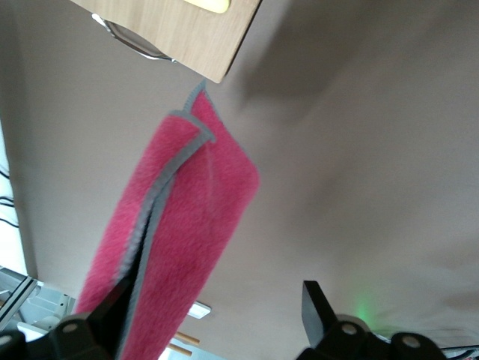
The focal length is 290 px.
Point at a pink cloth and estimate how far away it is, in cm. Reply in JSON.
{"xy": [215, 184], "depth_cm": 18.3}
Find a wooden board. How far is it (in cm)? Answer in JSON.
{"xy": [200, 37], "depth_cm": 33.6}
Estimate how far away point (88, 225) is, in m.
0.73
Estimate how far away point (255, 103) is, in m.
0.39
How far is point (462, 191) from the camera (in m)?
0.41
